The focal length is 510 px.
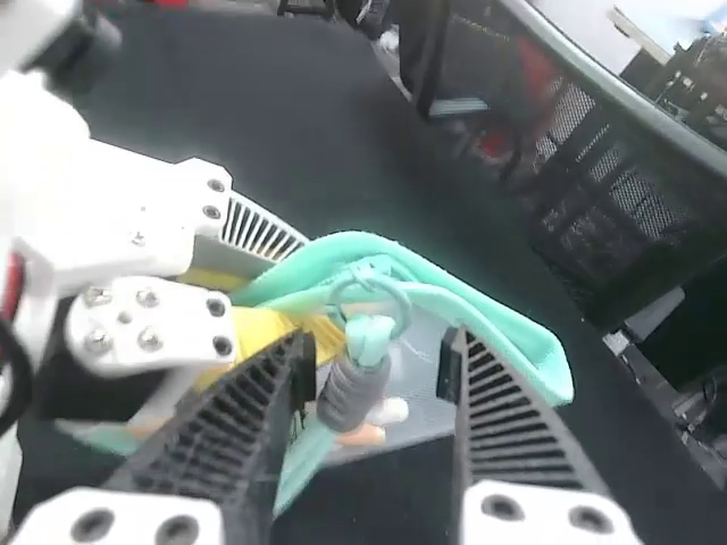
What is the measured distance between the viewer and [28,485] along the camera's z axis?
0.914 ft

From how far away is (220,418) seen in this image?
97 mm

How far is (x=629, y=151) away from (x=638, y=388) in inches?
11.09

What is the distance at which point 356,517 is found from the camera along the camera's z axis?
0.33 meters

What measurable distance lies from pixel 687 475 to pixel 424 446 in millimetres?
246

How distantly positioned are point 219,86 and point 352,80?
17.7 centimetres

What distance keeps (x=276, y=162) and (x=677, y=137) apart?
16.05 inches

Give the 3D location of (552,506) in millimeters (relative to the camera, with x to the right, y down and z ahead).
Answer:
(29, 36, 77)

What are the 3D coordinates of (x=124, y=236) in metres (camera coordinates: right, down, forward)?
(-0.052, -0.006, 0.116)

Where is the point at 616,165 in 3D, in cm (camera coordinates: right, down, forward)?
(31.2, -12.1, 62.4)

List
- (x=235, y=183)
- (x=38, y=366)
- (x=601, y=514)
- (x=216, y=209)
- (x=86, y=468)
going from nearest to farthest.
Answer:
(x=601, y=514) < (x=38, y=366) < (x=216, y=209) < (x=86, y=468) < (x=235, y=183)

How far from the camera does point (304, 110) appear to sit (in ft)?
1.89

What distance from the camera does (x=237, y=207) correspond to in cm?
17.0

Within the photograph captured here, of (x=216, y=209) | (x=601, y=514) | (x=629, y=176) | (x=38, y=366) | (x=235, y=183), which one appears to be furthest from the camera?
(x=629, y=176)

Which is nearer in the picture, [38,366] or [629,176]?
[38,366]

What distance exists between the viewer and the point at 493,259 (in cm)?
52.9

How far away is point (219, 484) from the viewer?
8.5 cm

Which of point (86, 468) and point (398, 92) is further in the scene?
point (398, 92)

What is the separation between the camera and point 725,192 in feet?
1.74

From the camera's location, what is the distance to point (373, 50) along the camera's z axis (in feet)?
2.35

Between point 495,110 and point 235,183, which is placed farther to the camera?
point 495,110

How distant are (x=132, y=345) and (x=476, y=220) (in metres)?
0.49

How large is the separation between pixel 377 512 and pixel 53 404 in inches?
10.47
